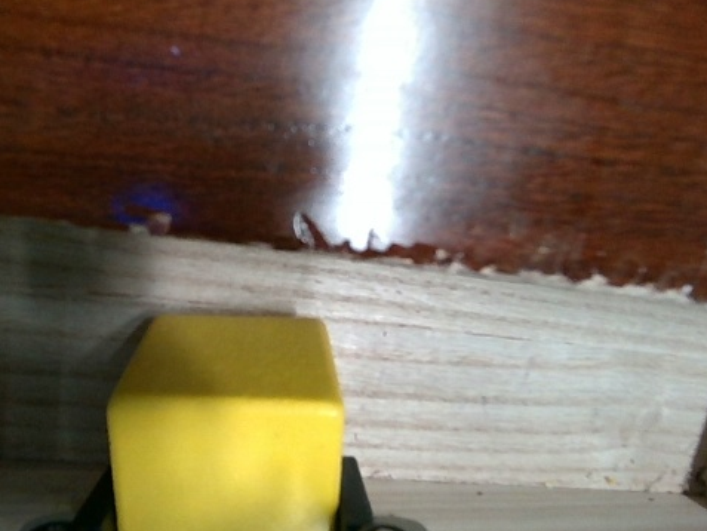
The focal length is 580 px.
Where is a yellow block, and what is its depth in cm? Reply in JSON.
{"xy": [228, 417], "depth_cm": 12.1}
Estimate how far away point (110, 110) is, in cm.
7.9
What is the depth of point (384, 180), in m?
0.086
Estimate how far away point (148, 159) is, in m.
0.081
